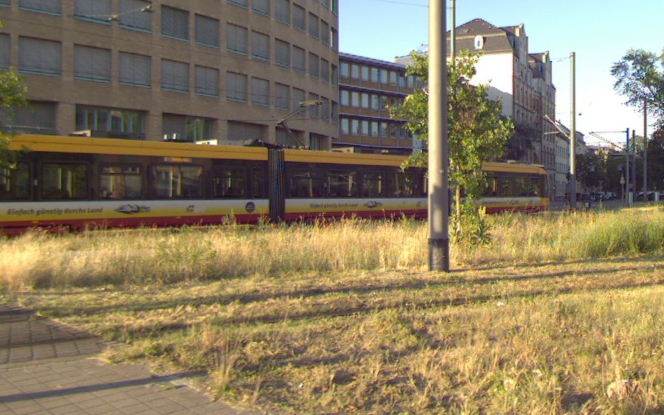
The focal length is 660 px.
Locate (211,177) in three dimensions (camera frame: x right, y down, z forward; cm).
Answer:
(-496, -125, 2899)

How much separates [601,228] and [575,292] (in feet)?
23.7

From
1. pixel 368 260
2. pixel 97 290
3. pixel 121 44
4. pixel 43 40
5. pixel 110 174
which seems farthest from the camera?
pixel 121 44

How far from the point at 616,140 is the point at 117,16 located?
4277cm

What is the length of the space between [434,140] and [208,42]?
4050 cm

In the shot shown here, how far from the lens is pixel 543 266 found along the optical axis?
36.0 ft

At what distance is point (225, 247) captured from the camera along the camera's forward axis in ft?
44.3

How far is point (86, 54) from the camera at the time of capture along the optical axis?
1705 inches

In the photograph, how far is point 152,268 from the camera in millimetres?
10736

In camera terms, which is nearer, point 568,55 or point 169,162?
point 169,162

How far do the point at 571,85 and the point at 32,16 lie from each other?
34.4 meters

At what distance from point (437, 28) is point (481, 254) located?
4.30m

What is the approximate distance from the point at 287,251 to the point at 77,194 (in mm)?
13362

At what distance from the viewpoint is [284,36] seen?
186ft

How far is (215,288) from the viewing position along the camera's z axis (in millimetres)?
9226

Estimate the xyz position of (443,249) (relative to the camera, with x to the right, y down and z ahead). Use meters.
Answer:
(1.98, 0.73, 11.57)

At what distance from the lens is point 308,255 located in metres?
12.0

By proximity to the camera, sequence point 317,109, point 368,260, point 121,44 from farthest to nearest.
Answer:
1. point 317,109
2. point 121,44
3. point 368,260

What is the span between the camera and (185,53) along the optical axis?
4769cm

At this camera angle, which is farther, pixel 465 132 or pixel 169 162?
pixel 169 162

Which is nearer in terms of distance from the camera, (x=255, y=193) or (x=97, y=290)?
(x=97, y=290)

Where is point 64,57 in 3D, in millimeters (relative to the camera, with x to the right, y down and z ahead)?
(-15825, -8736, 42365)

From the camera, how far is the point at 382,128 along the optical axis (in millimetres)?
79105
